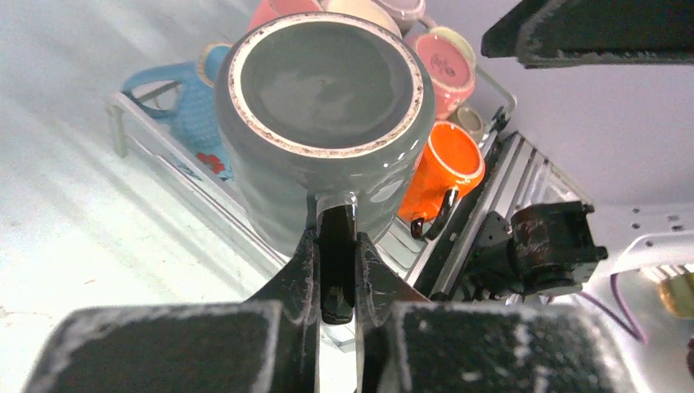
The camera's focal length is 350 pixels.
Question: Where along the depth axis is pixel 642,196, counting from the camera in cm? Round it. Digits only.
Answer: 60

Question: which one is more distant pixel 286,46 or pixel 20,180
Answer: pixel 20,180

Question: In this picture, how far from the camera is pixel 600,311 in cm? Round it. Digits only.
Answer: 52

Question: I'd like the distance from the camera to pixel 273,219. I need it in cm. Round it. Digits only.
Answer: 14

